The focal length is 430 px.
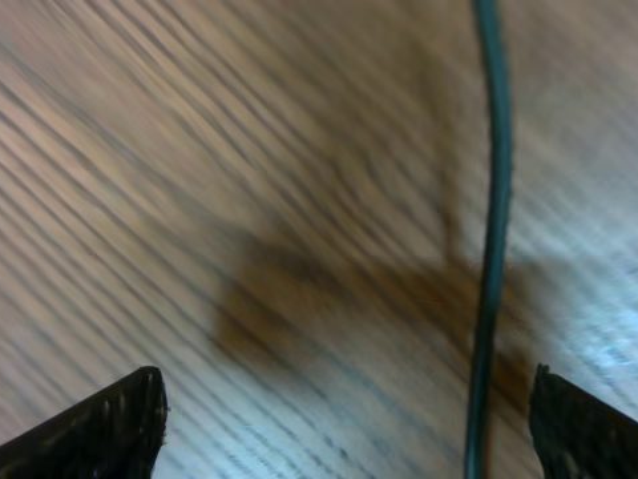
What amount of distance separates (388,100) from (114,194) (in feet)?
0.250

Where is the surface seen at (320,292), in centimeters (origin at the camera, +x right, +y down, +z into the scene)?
(0.1, 1.3, 10.9)

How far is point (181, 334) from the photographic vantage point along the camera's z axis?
4.67 inches

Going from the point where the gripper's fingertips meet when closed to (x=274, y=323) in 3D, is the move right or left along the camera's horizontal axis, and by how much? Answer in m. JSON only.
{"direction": "left", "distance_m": 0.018}

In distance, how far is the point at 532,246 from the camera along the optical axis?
0.320 ft

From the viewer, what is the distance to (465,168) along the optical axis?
100mm

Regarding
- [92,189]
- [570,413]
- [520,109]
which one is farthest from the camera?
[92,189]

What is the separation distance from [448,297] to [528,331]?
2.0 cm

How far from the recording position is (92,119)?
0.392ft

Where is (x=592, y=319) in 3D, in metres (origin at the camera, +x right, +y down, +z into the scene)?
(0.064, 0.019, 0.096)

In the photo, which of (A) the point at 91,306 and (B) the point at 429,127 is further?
(A) the point at 91,306

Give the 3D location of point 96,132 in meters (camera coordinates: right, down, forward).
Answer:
(-0.059, -0.029, 0.120)

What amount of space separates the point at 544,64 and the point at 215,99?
0.079 m

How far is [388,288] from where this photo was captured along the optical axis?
0.105 meters

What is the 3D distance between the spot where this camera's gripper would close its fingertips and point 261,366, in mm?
29

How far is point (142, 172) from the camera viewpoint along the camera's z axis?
118 millimetres

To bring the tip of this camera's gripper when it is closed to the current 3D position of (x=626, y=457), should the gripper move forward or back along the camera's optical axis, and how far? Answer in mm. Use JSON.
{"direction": "back", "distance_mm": 35}

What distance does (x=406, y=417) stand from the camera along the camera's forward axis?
0.352 feet

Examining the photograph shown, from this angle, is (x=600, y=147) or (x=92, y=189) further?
(x=92, y=189)

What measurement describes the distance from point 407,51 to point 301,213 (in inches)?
1.82

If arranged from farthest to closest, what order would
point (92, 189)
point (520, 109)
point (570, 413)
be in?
point (92, 189)
point (520, 109)
point (570, 413)

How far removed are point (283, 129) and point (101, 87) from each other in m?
0.051

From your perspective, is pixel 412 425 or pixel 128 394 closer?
pixel 128 394

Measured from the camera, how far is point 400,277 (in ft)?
0.343

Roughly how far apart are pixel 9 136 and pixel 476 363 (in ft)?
0.454

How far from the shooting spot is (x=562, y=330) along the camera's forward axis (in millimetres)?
97

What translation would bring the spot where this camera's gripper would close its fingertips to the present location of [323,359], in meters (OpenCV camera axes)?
(-0.005, -0.003, 0.016)
